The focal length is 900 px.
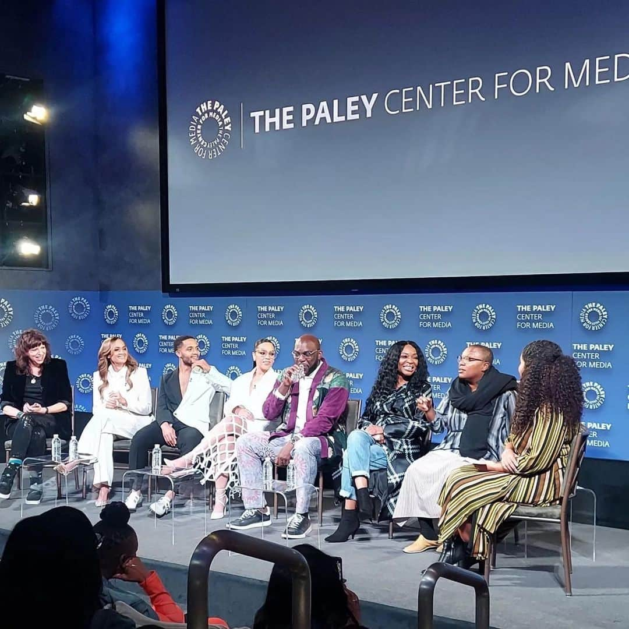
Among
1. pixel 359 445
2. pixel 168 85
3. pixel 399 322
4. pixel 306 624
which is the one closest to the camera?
pixel 306 624

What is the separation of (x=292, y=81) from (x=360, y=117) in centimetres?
69

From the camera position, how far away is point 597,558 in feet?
15.5

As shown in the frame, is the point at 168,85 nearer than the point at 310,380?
No

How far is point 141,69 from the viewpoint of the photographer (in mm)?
7570

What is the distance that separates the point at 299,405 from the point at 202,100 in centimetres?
287

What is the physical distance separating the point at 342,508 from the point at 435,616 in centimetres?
150

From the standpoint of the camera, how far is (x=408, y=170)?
6070 mm

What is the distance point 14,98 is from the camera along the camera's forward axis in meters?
7.36

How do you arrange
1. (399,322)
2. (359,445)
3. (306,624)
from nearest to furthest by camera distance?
(306,624) → (359,445) → (399,322)

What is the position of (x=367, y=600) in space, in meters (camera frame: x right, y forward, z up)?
(0.23, 3.93, -1.25)

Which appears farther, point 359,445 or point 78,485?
point 78,485

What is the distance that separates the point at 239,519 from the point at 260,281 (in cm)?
212

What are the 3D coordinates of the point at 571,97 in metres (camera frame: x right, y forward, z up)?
(1.53, 5.37, 1.29)

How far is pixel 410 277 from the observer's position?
6098mm

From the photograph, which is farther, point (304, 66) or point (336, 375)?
point (304, 66)

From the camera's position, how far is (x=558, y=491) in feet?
14.0

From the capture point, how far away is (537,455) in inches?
168

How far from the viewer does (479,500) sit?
427cm

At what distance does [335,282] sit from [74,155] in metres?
2.82

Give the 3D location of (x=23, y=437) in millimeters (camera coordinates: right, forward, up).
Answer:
(-1973, 6109, -836)

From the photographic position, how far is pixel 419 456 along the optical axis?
5.09 meters

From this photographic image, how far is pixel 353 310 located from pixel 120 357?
1.66 metres
